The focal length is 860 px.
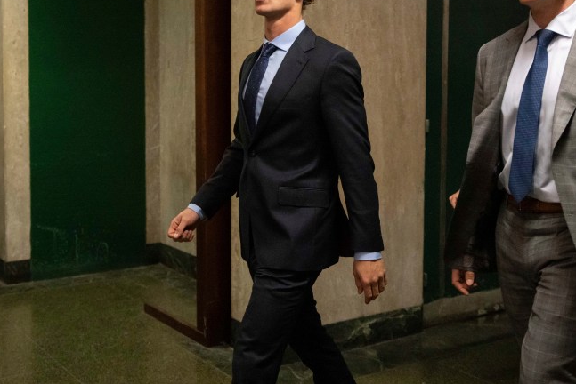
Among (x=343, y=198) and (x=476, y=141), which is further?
(x=343, y=198)

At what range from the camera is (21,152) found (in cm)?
567

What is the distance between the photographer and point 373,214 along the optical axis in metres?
2.63

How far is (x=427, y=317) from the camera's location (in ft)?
15.7

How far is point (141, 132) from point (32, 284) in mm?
1298

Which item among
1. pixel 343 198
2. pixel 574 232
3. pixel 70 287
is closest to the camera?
pixel 574 232

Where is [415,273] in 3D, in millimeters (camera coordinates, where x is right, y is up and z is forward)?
(685, -438, 4633)

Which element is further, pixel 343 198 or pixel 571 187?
pixel 343 198

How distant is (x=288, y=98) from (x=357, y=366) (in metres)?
1.94

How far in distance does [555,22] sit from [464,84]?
2.50 metres

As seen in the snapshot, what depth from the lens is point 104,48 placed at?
19.4 ft

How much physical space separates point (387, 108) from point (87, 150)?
7.99ft

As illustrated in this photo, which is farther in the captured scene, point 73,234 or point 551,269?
point 73,234

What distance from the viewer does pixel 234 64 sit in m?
4.19

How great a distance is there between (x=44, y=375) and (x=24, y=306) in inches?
51.3

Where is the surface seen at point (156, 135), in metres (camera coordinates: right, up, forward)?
(-0.96, 0.41, 6.22)

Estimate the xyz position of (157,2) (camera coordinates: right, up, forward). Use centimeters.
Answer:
(-94, 136, 611)

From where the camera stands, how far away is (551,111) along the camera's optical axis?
230cm

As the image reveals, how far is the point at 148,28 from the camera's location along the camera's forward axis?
20.0 ft

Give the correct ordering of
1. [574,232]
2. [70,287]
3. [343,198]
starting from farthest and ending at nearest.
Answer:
1. [70,287]
2. [343,198]
3. [574,232]

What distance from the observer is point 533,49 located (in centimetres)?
242

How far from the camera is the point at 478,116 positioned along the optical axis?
2538 millimetres

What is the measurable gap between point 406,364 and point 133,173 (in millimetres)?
2771
